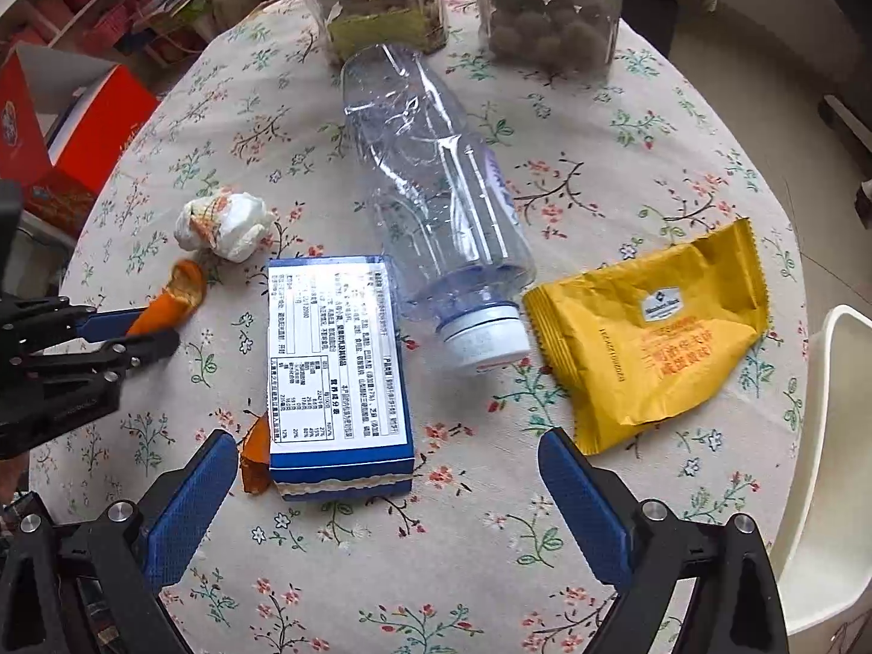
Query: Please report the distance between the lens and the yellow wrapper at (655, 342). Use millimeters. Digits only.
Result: 134
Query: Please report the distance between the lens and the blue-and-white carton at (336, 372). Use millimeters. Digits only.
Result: 147
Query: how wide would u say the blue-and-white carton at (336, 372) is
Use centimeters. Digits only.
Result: 5.5
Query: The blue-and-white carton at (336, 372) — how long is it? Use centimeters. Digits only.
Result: 10.4
